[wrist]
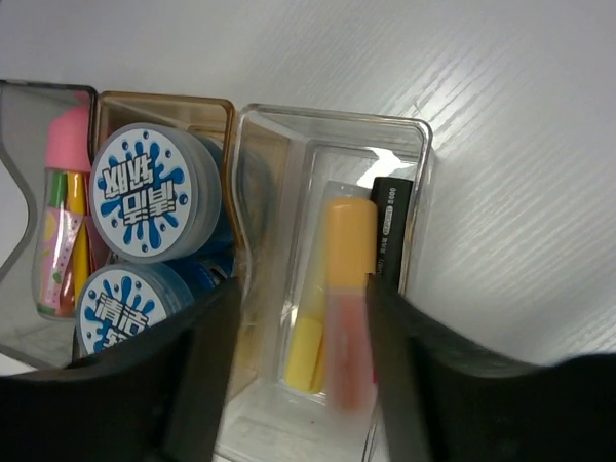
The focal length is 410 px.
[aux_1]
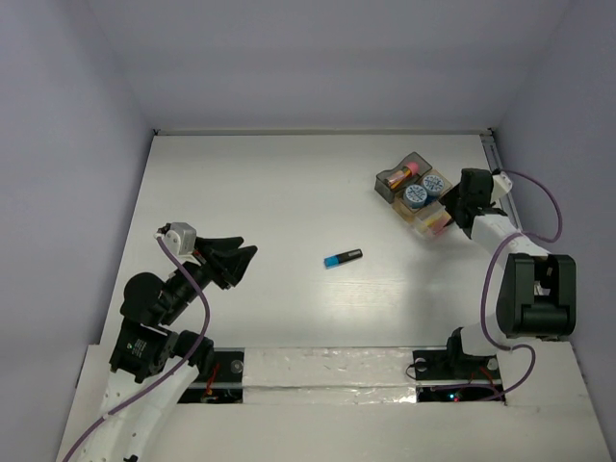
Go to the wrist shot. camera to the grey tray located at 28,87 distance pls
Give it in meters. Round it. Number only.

0.22

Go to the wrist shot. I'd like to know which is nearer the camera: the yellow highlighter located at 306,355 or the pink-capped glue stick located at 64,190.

yellow highlighter

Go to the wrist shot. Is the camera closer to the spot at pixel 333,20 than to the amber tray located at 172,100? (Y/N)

N

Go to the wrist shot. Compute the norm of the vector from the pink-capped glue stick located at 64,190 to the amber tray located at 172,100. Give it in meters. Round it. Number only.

0.11

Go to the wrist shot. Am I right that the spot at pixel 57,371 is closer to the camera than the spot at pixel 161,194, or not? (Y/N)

Y

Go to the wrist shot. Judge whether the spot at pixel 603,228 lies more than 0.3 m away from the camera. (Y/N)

N

